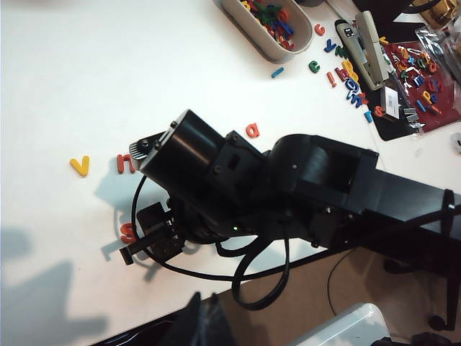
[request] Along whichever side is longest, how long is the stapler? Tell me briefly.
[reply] 138 millimeters end to end.
